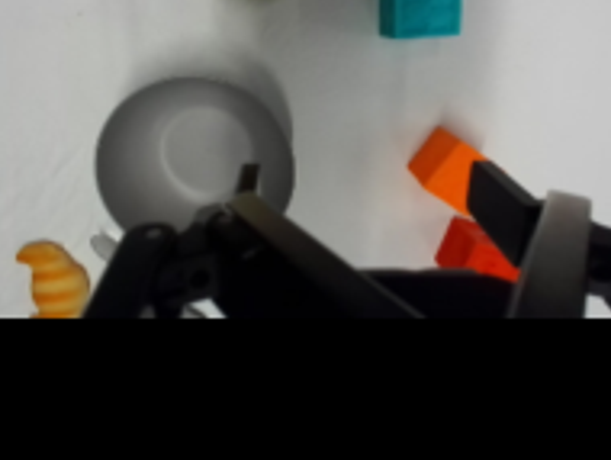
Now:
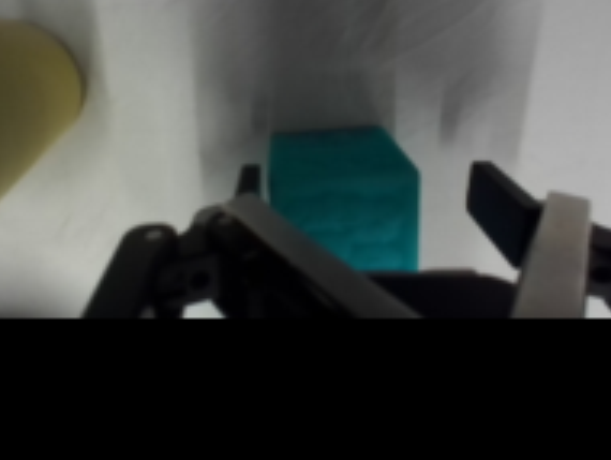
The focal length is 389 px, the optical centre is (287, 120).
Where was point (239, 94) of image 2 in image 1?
out of view
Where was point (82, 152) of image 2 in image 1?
out of view
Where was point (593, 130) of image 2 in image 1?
out of view
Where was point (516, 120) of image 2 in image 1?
out of view
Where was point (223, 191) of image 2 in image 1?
[349, 11]
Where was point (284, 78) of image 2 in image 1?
out of view
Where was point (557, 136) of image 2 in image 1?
out of view
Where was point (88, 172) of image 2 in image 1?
out of view
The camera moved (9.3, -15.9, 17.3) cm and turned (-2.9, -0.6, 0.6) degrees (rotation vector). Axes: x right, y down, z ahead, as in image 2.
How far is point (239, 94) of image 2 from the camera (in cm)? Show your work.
In image 1: out of view, so can't triangulate
Estimated depth: about 18.0 cm
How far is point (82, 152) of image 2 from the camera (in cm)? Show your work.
In image 1: out of view, so can't triangulate
Estimated depth: about 18.6 cm
